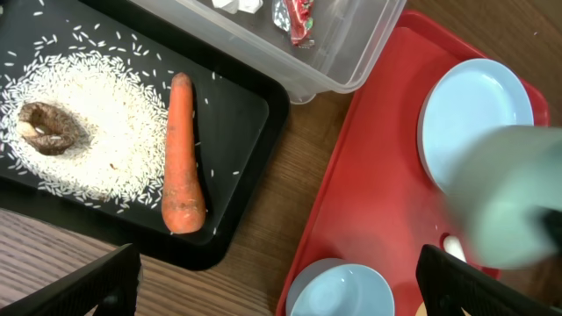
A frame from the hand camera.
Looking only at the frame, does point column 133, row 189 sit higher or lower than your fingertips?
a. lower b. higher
b
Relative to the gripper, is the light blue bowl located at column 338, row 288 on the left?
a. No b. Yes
a
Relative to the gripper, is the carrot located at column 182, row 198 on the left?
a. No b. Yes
b
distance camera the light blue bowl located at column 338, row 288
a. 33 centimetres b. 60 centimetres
a
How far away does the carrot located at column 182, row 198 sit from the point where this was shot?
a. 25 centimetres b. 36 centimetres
a
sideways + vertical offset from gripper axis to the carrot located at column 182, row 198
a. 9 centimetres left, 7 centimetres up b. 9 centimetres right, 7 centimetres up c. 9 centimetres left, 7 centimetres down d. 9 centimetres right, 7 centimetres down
c
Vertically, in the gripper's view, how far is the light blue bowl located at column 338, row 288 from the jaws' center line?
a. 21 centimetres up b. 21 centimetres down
b
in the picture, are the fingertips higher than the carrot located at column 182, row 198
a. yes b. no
b
